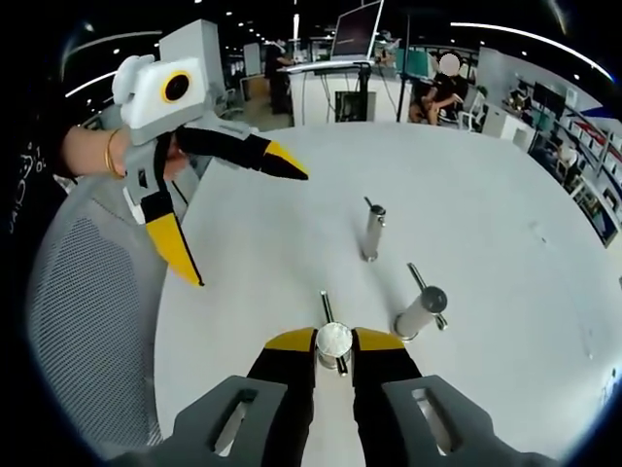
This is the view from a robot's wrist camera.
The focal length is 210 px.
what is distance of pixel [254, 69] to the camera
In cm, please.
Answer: 307.5 cm.
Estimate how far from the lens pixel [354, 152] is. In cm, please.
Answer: 36.4 cm.
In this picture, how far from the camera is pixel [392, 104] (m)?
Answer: 1.618 m.
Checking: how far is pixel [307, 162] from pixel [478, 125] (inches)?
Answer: 138.9 in.
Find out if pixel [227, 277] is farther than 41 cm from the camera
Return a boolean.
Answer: False
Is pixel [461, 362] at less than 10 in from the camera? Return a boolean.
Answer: True
